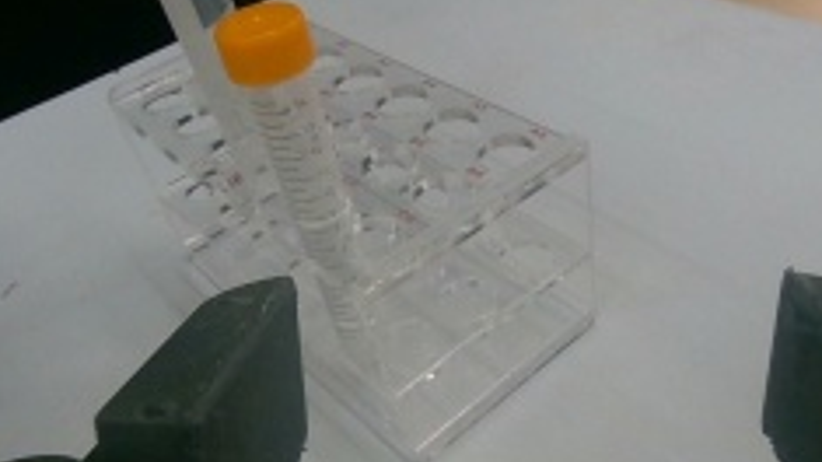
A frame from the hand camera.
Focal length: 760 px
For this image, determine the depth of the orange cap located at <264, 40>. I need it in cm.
16.4 cm.
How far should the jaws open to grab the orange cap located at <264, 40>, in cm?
About 2.0 cm, judging by the image.
